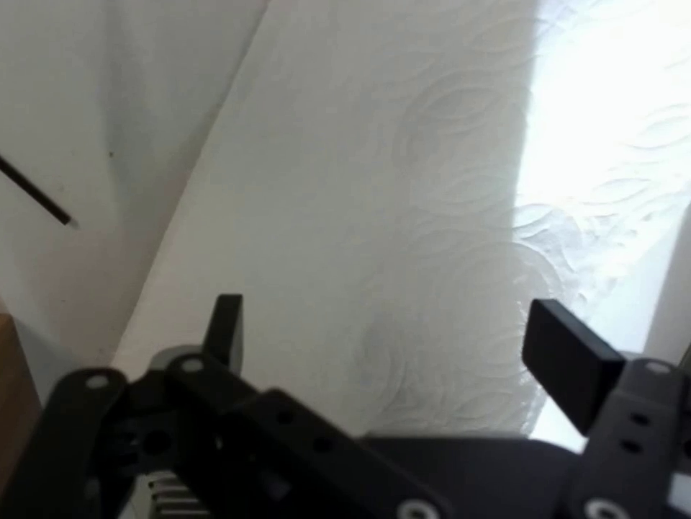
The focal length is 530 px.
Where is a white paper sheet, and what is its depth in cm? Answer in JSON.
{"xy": [450, 171], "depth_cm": 21.4}
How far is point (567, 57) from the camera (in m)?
0.19
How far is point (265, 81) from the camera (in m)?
0.20
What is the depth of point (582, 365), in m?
0.13
